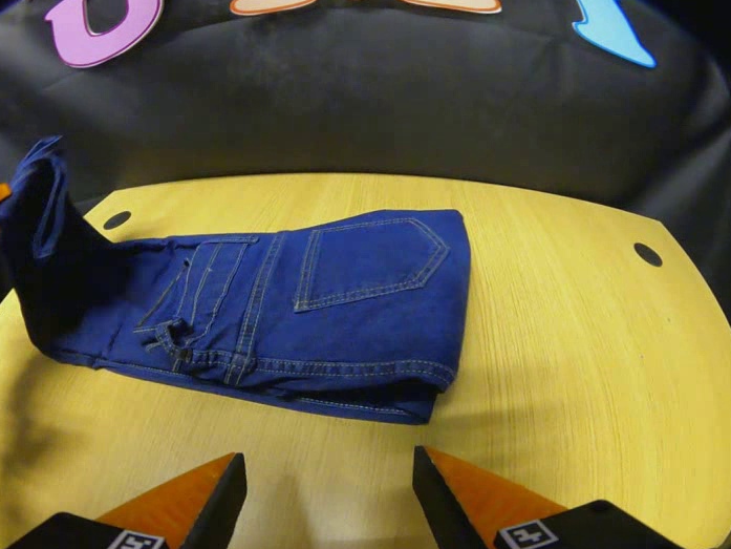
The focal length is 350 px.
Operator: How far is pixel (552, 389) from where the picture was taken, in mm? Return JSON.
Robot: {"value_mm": 232}
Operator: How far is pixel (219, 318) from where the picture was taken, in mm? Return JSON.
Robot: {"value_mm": 241}
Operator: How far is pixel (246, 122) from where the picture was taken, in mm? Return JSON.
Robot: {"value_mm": 464}
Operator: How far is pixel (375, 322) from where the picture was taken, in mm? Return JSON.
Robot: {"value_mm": 229}
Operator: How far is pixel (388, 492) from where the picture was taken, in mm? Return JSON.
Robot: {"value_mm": 175}
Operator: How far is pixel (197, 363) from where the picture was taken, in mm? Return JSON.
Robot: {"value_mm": 216}
